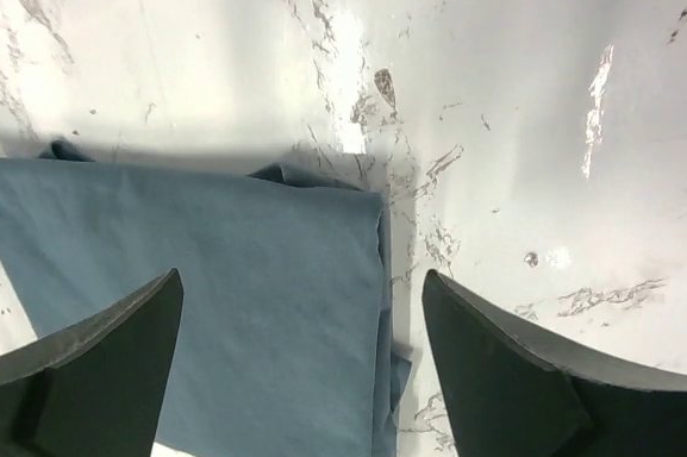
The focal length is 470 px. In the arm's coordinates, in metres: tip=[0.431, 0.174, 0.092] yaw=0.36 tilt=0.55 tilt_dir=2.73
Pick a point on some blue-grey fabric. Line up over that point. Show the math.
Blue-grey fabric: pixel (287, 379)
Spot straight below the gripper: (353, 214)
Gap right in the picture ≈ -0.034 m
Gap up in the picture ≈ -0.109 m
Picture right, in the arm's axes = (cos(yaw), sin(yaw)) = (cos(0.36), sin(0.36)) = (0.936, 0.352)
Picture up, in the arm's axes = (-sin(yaw), cos(yaw)) = (-0.352, 0.936)
Move = gap right · picture right + gap up · picture up = -0.034 · (0.936, 0.352) + (-0.109) · (-0.352, 0.936) = (0.007, -0.114) m
Target = tip + move = (0.431, 0.174) + (0.007, -0.114) = (0.438, 0.060) m
Length of the move = √(0.007² + (-0.114)²) = 0.114 m
Lined up already (within 0.02 m)? 0.114 ≥ 0.02, so no
